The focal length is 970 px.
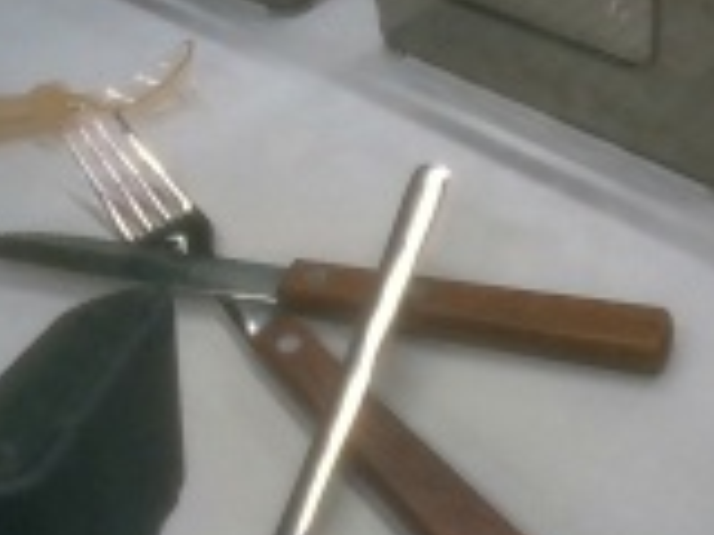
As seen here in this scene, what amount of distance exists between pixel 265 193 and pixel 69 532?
0.232 meters

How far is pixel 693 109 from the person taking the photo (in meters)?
0.251

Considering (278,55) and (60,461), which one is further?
(278,55)

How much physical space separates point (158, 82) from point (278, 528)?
20.1 centimetres

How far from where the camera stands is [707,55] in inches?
9.33

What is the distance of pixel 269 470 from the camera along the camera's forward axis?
0.223 m

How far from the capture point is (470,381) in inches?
9.15

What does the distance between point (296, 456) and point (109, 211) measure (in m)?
0.116

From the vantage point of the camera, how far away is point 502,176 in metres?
0.285

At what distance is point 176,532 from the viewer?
21.5cm

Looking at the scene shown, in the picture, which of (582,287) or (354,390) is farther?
(582,287)

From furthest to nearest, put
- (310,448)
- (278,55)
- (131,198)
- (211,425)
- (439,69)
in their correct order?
(278,55) → (439,69) → (131,198) → (211,425) → (310,448)

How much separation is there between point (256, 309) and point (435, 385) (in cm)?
5.3

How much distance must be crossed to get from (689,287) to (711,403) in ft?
0.121

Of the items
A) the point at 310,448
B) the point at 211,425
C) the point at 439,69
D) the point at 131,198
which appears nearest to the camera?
the point at 310,448

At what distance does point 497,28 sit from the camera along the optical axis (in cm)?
29.4

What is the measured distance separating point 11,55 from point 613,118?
0.238m

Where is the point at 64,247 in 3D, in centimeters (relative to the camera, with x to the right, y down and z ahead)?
(-8.2, -0.6, 27.8)

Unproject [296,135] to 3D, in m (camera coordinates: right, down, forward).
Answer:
(-0.019, -0.043, 0.316)

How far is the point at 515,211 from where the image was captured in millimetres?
274

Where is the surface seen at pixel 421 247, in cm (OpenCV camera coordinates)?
(1.7, -0.5, 24.4)

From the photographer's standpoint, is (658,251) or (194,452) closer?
(194,452)

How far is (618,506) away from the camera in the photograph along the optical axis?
202mm
